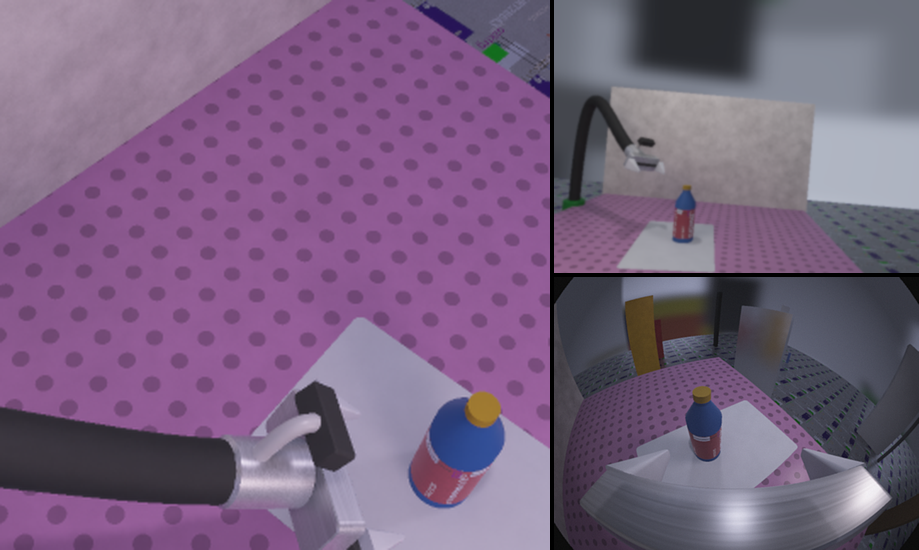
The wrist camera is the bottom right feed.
For alignment with the bottle, what lateral step should the arm take? No need to be exact. Use a full sentence.
With respect to the gripper tips, the lateral displacement of the bottle is 50 mm to the left.

What's the distance from my viewpoint to the bottle? No need to be exact. Use a full sentence.
Along the camera's viewing axis, the bottle is 213 mm out.

